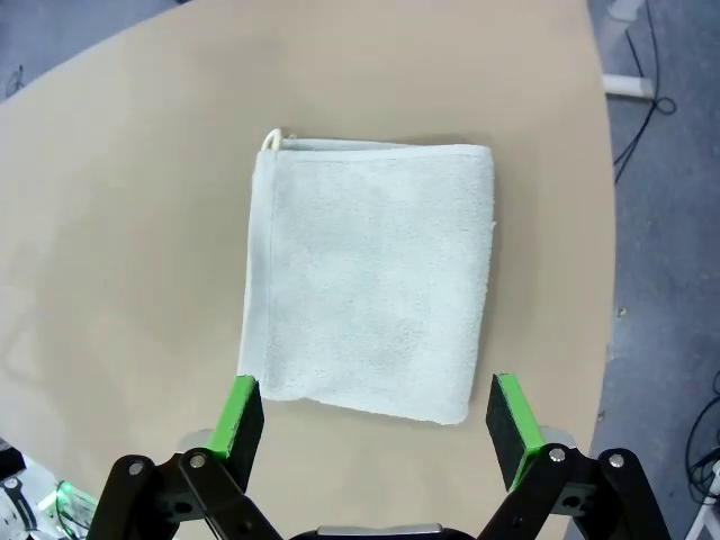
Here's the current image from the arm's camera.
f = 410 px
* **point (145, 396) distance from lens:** 0.376 metres
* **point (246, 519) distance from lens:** 0.072 metres
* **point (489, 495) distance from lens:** 0.297 metres
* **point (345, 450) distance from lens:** 0.323 metres
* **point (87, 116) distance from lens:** 0.362 metres
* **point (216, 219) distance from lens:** 0.329 metres
